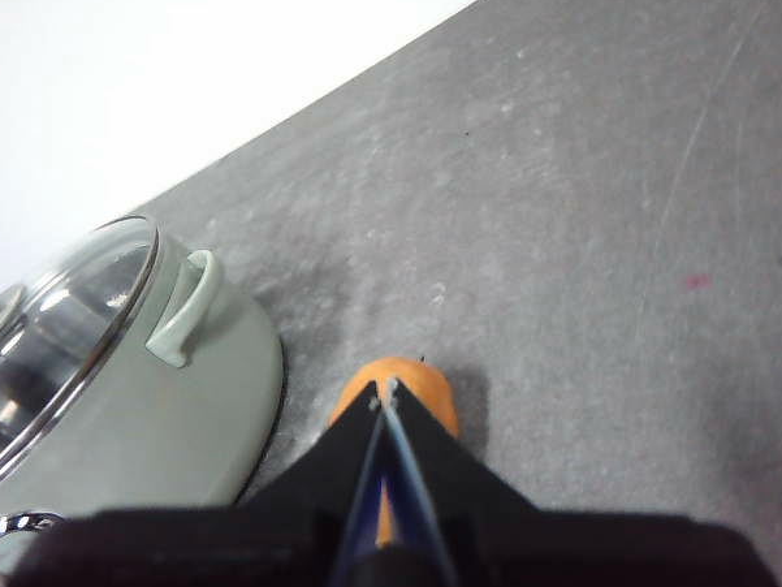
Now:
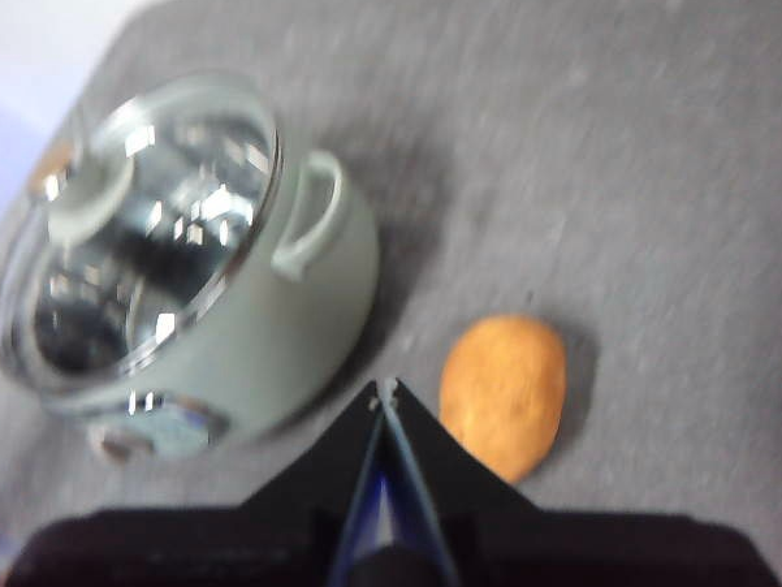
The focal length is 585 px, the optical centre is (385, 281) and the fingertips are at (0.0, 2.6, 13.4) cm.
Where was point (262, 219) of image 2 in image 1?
[135, 304]
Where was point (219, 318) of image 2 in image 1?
[88, 406]
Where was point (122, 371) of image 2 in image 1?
out of view
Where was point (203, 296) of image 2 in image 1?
[64, 393]
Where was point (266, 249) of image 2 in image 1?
[141, 333]
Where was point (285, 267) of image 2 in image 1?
[162, 347]
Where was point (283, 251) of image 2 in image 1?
[158, 331]
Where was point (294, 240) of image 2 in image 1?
[171, 322]
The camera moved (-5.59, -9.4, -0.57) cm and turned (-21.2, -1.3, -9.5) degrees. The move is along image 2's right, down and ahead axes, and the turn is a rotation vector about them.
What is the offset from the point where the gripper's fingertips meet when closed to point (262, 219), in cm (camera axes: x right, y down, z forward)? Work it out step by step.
In image 1: (135, 304)
Lens distortion: small
With the camera's turn undone = (135, 304) rotated by (21.2, 1.3, 9.5) degrees = (152, 37)
Disparity in y = 37 - 219 = -182 px
Pixels from centre = 37 - 281 = -244 px
Depth = (focal length * move down - pixels from centre * move ahead) / disparity = (585 * (-9.4) - (-244) * (-0.57)) / (-182) = (-5499 - 139.08) / (-182) = -5638.08 / (-182) = 31.0 cm
Right of the camera = (x - centre x) * depth / focal length = (262 - 385) * 31.0 / 585 = -6.5 cm
Down from the camera = (y - centre y) * depth / focal length = (219 - 281) * 31.0 / 585 = -3.3 cm
From the fingertips = (right, down, depth) - fingertips = (-6.5, -3.3, 31.0) - (0.0, 2.6, 13.4) = (-6.5, -5.9, 17.6) cm
Between the fingers? no
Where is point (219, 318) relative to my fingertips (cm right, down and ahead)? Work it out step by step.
In image 1: (88, 406)
Lens distortion: small
With the camera's turn undone = (88, 406) rotated by (21.2, 1.3, 9.5) degrees = (105, 138)
Disparity in y = 138 - 318 = -180 px
Pixels from centre = 138 - 281 = -143 px
Depth = (focal length * move down - pixels from centre * move ahead) / disparity = (585 * (-9.4) - (-143) * (-0.57)) / (-180) = (-5499 - 81.51) / (-180) = -5580.51 / (-180) = 31.0 cm
Right of the camera = (x - centre x) * depth / focal length = (219 - 385) * 31.0 / 585 = -8.8 cm
Down from the camera = (y - centre y) * depth / focal length = (318 - 281) * 31.0 / 585 = 2.0 cm
From the fingertips = (right, down, depth) - fingertips = (-8.8, 2.0, 31.0) - (0.0, 2.6, 13.4) = (-8.8, -0.6, 17.6) cm
Between the fingers? no
